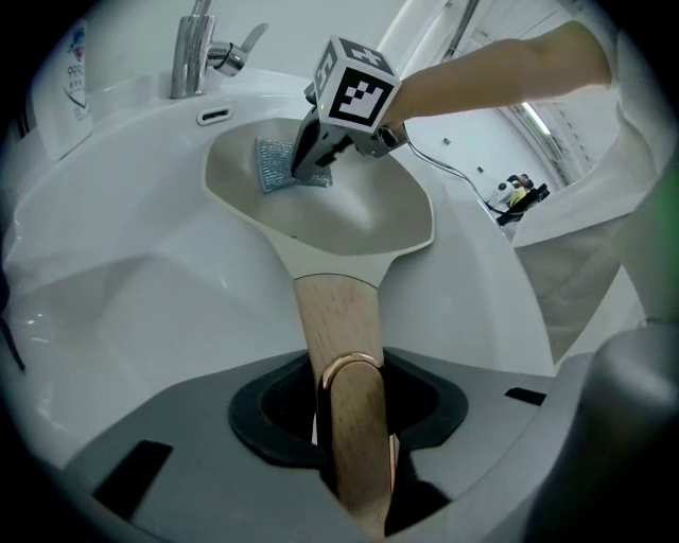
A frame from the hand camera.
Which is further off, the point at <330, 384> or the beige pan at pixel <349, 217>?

the beige pan at pixel <349, 217>

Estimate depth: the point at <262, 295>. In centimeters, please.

15.5 cm

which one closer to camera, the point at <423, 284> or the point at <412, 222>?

the point at <423, 284>

